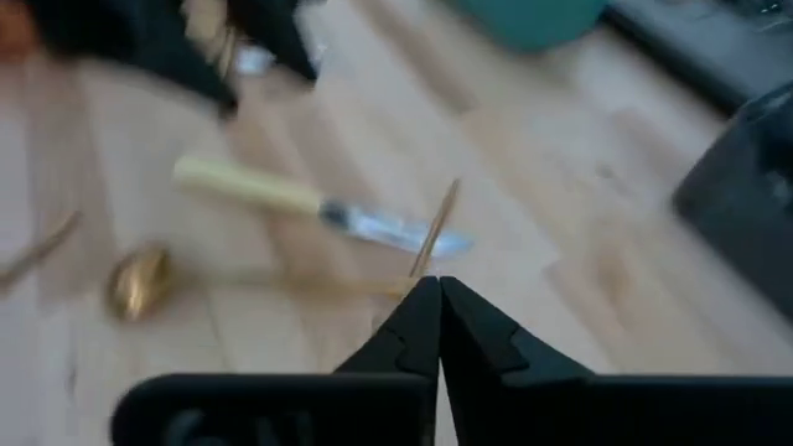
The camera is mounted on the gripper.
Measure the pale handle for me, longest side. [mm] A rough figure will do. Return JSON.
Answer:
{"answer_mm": 116}
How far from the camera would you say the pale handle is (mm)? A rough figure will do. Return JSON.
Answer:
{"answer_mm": 296}
